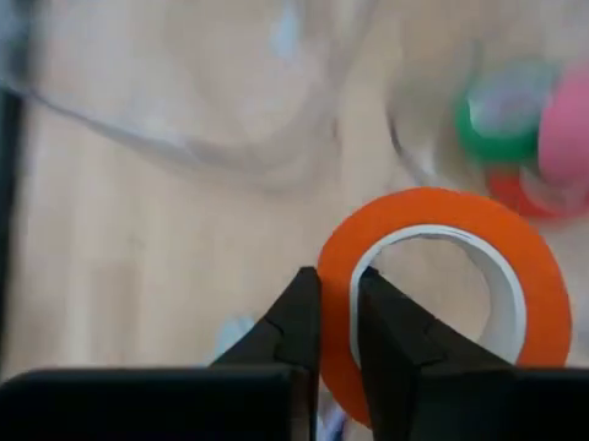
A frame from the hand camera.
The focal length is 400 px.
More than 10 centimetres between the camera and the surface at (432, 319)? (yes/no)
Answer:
no
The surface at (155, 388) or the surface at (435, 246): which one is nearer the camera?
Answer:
the surface at (155, 388)
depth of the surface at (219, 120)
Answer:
approx. 28.0 centimetres
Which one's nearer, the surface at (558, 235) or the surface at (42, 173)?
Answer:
the surface at (558, 235)
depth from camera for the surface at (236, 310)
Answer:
approx. 25.6 centimetres
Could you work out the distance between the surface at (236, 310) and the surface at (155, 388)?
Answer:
approx. 22.8 centimetres
